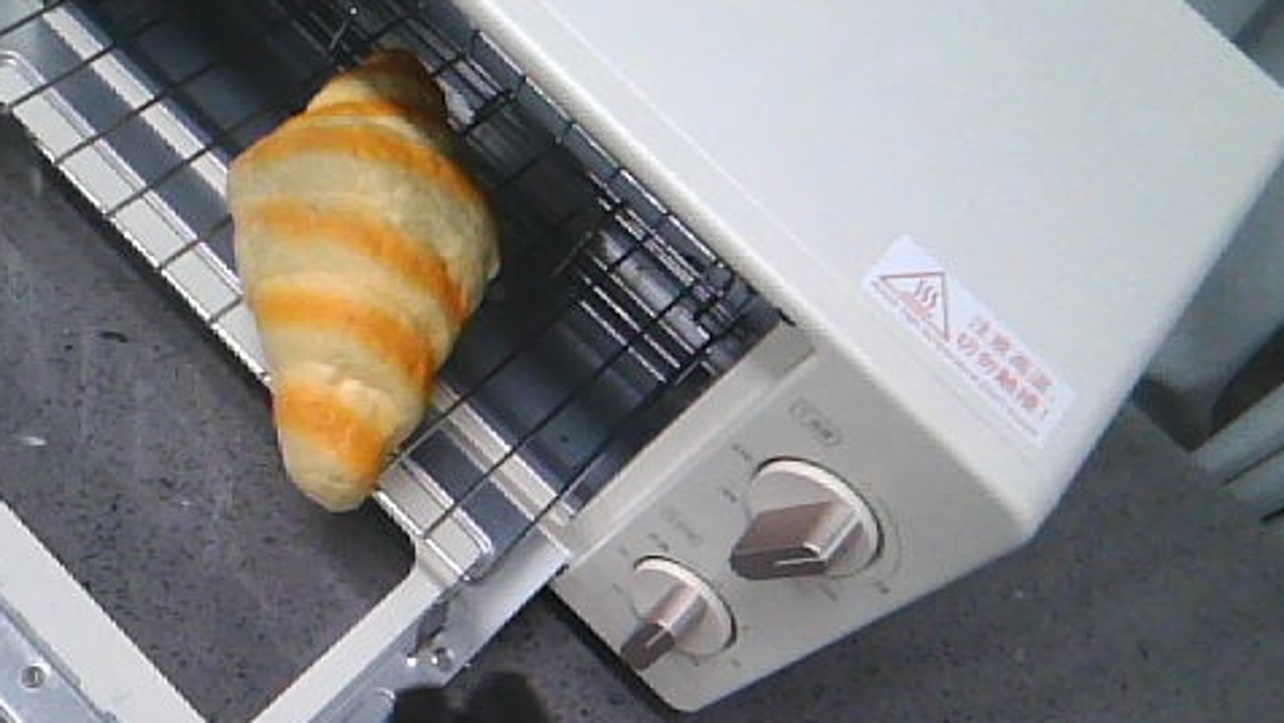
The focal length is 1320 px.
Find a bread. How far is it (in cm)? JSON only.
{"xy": [362, 222], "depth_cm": 37.4}
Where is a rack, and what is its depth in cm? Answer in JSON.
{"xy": [147, 66], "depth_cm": 46.7}
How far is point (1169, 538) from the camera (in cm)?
59.1
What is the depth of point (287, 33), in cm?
50.7
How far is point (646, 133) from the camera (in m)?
0.306
